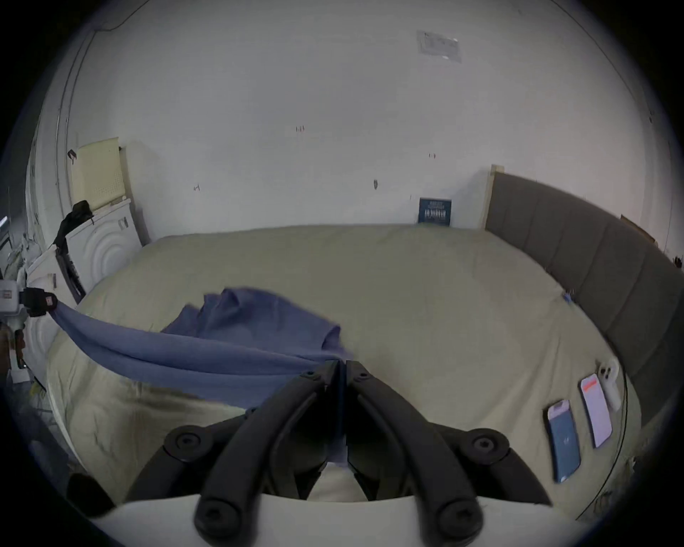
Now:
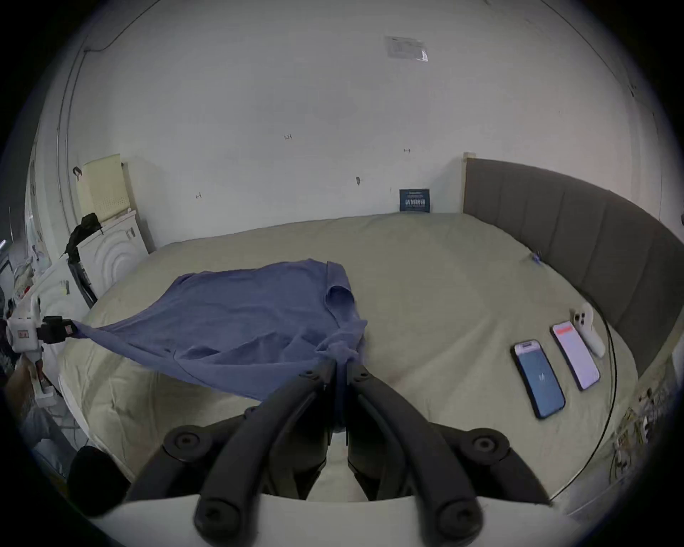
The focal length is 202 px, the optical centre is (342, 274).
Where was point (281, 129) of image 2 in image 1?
[295, 120]
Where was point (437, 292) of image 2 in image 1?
[472, 339]
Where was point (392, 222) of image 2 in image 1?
[411, 236]
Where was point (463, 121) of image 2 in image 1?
[492, 131]
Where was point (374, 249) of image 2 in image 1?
[396, 271]
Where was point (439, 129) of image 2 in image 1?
[467, 137]
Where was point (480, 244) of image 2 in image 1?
[510, 273]
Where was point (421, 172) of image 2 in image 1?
[445, 182]
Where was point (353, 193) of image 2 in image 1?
[369, 198]
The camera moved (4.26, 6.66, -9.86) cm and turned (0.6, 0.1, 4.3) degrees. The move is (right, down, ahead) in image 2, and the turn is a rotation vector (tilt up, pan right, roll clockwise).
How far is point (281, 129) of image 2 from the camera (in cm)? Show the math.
Same point in image 1: (295, 120)
Lens distortion: too large to triangulate
Depth ≈ 83.8 cm
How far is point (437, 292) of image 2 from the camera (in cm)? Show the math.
Same point in image 1: (472, 339)
Lens distortion: too large to triangulate
Depth ≈ 41.8 cm
